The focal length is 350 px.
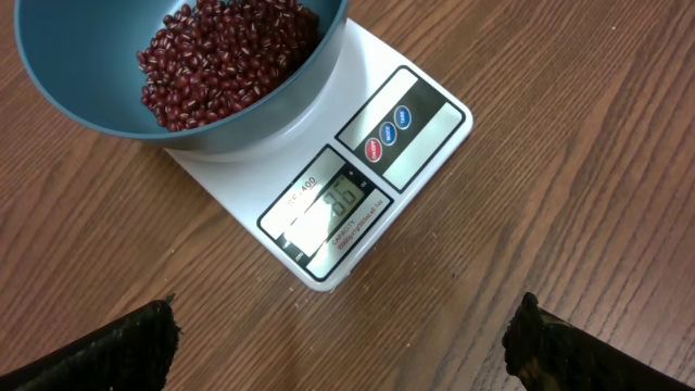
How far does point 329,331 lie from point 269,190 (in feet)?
0.31

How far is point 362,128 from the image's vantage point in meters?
0.23

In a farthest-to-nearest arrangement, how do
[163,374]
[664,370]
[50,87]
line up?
[664,370], [50,87], [163,374]

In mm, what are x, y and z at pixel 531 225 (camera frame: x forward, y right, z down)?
(222, 115, 18)

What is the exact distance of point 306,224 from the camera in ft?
0.71

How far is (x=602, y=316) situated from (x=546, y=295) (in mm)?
32

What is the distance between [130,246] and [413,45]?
248 mm

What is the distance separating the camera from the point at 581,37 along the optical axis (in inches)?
9.78

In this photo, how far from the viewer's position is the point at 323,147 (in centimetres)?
22.5

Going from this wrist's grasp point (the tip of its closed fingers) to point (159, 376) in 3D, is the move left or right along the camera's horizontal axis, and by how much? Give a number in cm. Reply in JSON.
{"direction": "left", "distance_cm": 4.7}

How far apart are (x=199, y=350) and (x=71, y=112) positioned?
154mm

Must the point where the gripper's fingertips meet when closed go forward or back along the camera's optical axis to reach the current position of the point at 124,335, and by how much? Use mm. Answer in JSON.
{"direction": "back", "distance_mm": 20}

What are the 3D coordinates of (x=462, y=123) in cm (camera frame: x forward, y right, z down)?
(22.6, 7.3, -4.7)

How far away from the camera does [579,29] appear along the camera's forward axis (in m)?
0.25

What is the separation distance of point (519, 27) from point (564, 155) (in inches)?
3.98

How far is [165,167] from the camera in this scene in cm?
25.6

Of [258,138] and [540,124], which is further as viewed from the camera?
[540,124]

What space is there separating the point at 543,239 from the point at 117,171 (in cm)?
29.9

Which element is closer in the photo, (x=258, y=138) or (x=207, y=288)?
(x=258, y=138)

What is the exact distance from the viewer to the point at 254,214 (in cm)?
22.0

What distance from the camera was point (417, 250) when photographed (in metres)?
0.23

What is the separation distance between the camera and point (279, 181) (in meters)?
0.22

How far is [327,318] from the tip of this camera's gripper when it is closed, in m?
0.13

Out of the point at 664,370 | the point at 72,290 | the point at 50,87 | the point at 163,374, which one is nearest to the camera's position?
the point at 163,374

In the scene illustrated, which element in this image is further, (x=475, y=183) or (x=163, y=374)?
(x=475, y=183)

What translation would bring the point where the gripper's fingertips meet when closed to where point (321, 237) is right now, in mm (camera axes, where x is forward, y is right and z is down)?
(120, -15, -9)

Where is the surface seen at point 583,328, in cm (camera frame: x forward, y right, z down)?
(20.5, 13.8, 7.8)
